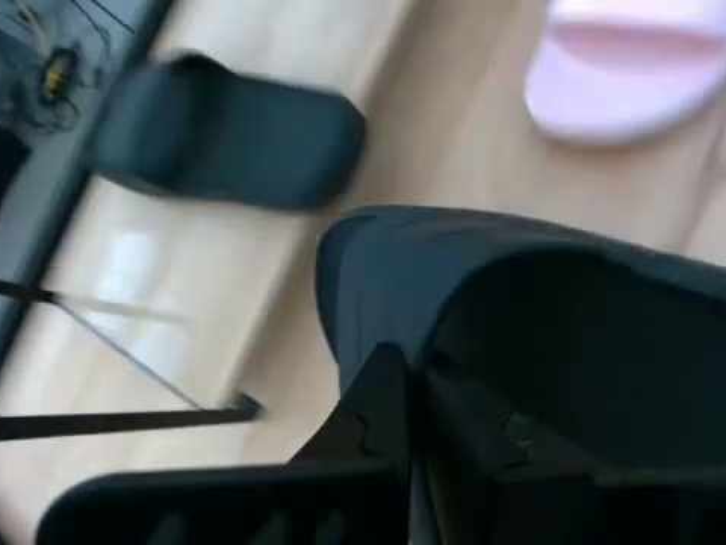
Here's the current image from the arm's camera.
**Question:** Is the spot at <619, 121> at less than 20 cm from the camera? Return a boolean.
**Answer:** false

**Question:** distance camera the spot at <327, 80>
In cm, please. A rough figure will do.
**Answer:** The spot at <327, 80> sits about 33 cm away.

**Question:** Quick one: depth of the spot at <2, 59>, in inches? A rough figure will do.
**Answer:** Roughly 90 in from the viewpoint.

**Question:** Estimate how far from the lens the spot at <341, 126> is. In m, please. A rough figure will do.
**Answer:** About 0.29 m.

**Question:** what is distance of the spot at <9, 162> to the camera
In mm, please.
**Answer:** It's 2147 mm away.

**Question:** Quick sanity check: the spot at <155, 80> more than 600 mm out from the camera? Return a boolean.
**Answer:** false

